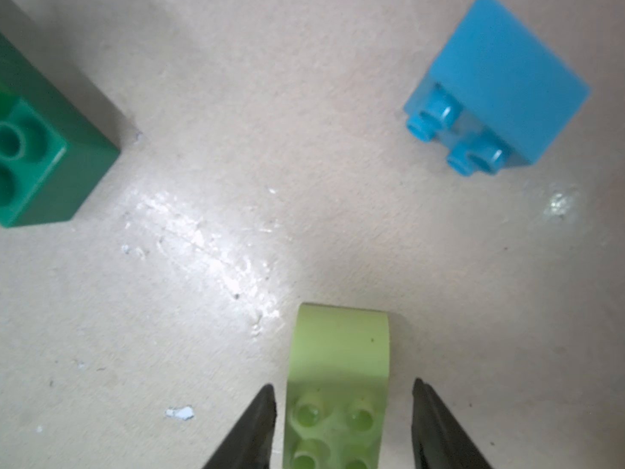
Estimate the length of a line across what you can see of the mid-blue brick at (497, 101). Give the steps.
True size ≈ 3.1 cm
Edges: (439, 54), (549, 144)
Size in pixels = sqrt((549 - 439)^2 + (144 - 54)^2) = 142 px
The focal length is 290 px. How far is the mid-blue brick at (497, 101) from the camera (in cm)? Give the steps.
Depth = focal length * true size / size in pixels = 290 * 3.1 / 142 = 6.3 cm
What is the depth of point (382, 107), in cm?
9.4
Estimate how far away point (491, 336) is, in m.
0.108
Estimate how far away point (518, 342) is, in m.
0.108
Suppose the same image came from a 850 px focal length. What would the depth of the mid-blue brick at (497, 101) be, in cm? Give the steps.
Depth = focal length * true size / size in pixels = 850 * 3.1 / 142 = 18.6 cm
